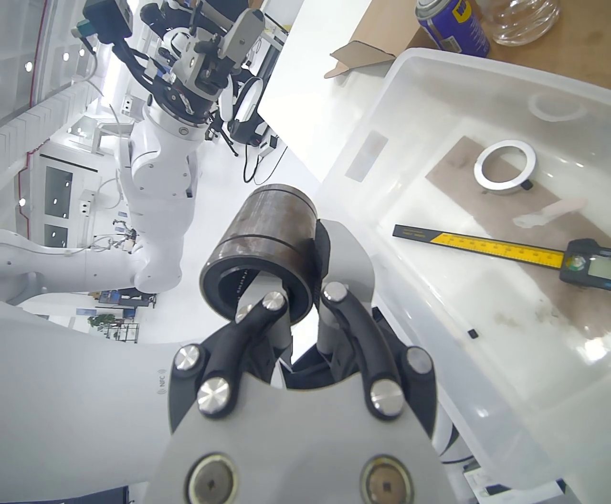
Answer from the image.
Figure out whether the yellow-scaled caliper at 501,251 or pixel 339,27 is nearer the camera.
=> The yellow-scaled caliper at 501,251
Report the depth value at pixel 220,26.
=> 10.3 inches
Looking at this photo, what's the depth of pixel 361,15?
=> 17.4 inches
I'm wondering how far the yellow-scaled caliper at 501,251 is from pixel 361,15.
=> 21.2 inches
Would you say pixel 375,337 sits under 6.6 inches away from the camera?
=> Yes
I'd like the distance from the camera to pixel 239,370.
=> 2.6 inches
